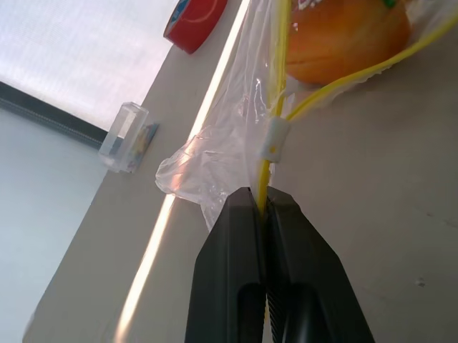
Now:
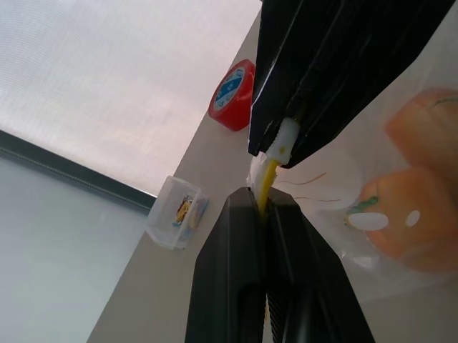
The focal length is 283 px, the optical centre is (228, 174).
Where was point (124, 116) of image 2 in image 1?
[92, 55]
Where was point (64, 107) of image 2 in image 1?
[25, 41]
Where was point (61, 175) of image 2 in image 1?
[28, 115]
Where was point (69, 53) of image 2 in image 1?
out of view
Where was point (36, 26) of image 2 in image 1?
out of view
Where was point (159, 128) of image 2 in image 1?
[131, 70]
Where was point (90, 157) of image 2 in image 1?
[58, 98]
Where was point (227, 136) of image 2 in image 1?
[185, 63]
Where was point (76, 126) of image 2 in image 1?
[41, 64]
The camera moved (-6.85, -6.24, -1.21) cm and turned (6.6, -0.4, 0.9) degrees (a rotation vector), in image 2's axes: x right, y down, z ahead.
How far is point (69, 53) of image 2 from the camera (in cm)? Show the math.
In image 1: out of view, so can't triangulate
Depth by eye ≈ 67.4 cm
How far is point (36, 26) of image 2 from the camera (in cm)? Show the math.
In image 1: out of view, so can't triangulate
Depth by eye ≈ 63.8 cm
